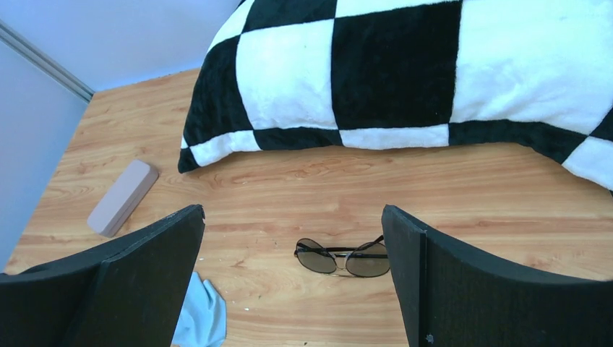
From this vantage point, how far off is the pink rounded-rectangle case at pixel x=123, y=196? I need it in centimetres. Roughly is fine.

62 centimetres.

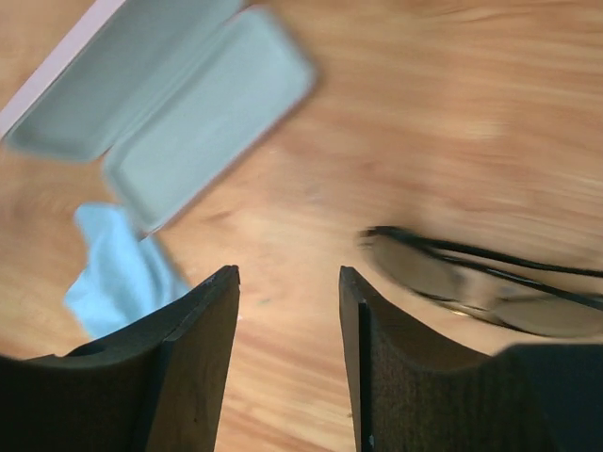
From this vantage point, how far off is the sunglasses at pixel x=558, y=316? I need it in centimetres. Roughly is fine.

23 centimetres.

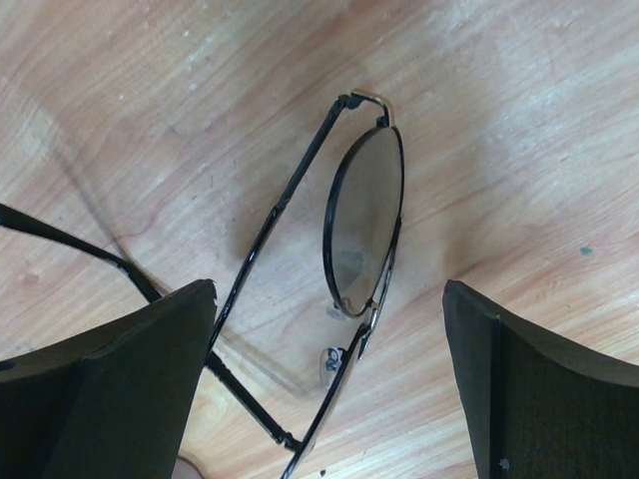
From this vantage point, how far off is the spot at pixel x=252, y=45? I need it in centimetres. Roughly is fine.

13 centimetres.

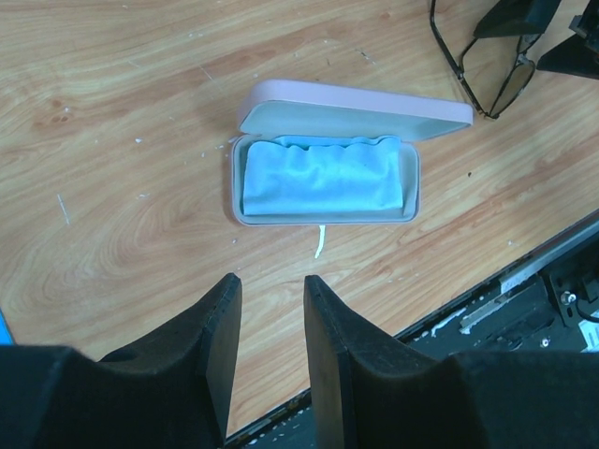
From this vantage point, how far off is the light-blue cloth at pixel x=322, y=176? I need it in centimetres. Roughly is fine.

33 centimetres.

